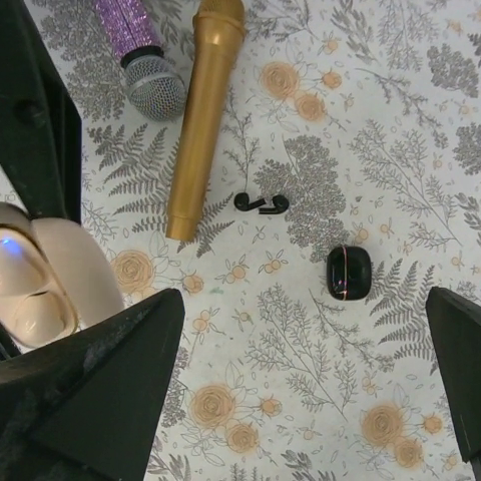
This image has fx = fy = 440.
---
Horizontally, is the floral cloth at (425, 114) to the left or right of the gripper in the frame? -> right
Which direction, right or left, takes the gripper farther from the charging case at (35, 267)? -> right
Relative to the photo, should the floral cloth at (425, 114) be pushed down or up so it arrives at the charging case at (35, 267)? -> down
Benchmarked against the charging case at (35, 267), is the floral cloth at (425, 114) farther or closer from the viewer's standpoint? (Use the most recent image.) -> farther
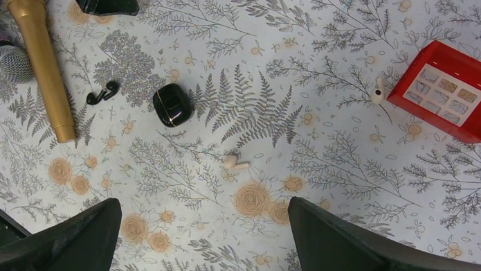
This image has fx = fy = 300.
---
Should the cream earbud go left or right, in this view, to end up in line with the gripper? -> left
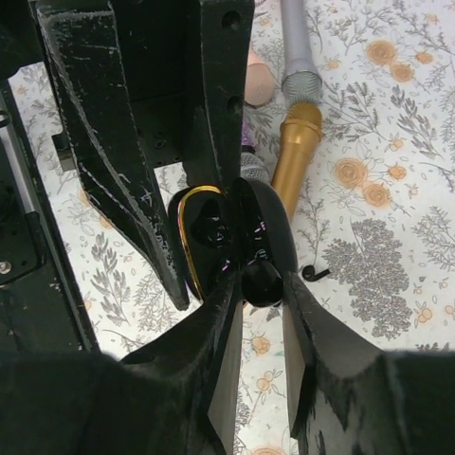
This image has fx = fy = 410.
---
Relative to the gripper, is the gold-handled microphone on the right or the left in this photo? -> right
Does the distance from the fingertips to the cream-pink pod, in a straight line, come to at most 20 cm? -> no
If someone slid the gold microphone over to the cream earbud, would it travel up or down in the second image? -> down
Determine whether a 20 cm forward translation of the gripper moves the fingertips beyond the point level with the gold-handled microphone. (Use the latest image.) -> no
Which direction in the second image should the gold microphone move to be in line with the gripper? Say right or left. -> right
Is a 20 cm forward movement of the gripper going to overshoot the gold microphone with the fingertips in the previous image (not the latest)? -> no
